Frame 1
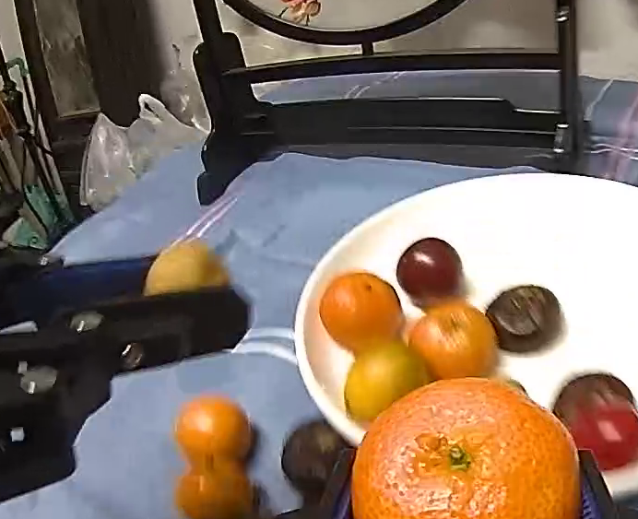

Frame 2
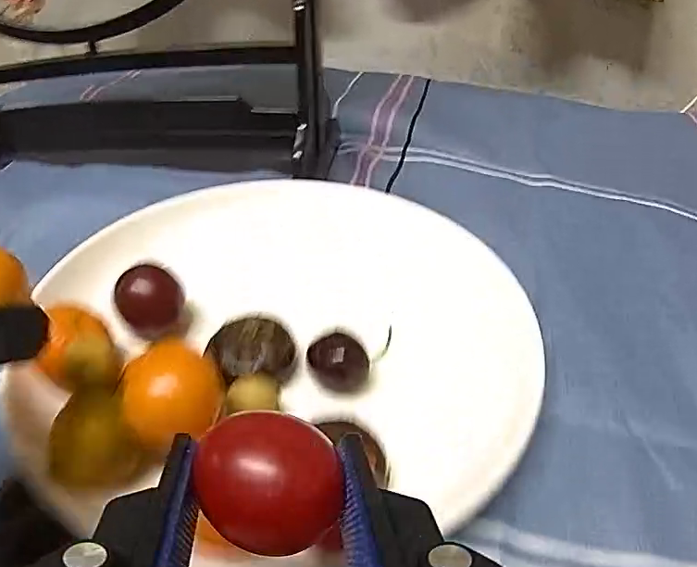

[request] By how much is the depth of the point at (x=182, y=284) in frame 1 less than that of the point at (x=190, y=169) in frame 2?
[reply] 0.282 m
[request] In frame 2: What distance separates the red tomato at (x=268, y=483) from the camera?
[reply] 0.097 m
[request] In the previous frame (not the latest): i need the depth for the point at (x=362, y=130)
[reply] 0.511 m
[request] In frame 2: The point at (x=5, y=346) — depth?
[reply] 0.138 m
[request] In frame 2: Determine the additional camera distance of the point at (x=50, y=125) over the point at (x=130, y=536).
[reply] 0.351 m
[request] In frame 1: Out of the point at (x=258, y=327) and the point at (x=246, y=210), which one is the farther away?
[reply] The point at (x=246, y=210)
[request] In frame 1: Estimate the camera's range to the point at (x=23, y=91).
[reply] 1.902 m
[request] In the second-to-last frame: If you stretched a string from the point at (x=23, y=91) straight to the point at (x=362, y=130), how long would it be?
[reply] 1.912 m
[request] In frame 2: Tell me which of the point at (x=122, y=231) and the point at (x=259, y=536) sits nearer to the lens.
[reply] The point at (x=259, y=536)
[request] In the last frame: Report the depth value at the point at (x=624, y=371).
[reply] 0.280 m
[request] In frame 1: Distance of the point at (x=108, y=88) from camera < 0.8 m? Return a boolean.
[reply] False
